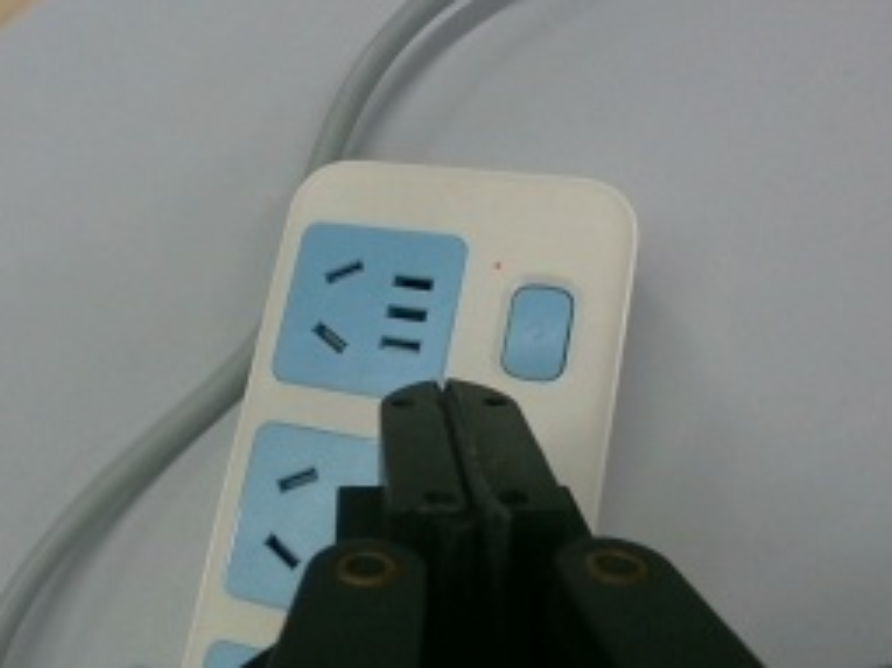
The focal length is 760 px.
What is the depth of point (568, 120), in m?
0.181
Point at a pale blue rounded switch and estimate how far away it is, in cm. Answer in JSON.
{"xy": [540, 334], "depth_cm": 14.1}
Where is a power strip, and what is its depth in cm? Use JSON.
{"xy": [446, 288], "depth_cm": 14.7}
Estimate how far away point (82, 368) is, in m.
0.197
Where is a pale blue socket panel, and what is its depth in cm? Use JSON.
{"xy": [365, 306], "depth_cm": 15.0}
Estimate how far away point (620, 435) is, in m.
0.162
